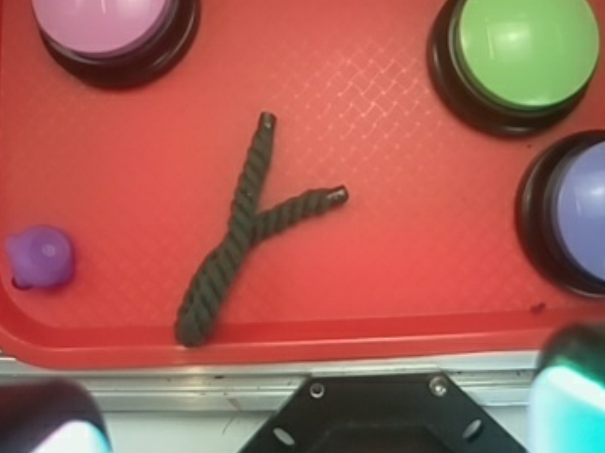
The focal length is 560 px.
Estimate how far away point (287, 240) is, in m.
0.290
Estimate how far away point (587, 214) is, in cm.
25.2
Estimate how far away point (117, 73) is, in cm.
27.9
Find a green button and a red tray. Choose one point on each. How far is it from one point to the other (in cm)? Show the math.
Green button: pixel (527, 27), depth ≈ 25.6 cm
Red tray: pixel (319, 11), depth ≈ 29.6 cm
Gap in the image plane ≈ 10.0 cm
Depth gap = 29.6 - 25.6 = 4.0 cm
Straight-line distance = √(gap in the image plane² + depth gap²) = √(10.0² + 4.0²) = 10.8 cm
